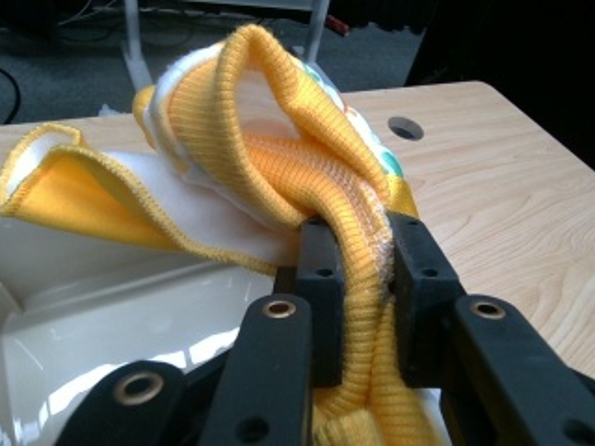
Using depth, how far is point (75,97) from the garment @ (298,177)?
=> roughly 156.9 cm
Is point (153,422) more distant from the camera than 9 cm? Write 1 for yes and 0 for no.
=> 0
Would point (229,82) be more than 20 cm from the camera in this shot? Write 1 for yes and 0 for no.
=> 0
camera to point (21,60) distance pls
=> Close to 147.5 cm.
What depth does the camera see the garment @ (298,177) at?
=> 10.0 cm, roughly.
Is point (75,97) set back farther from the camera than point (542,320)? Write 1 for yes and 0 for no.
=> 1
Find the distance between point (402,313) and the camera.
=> Roughly 8.0 cm from the viewpoint.
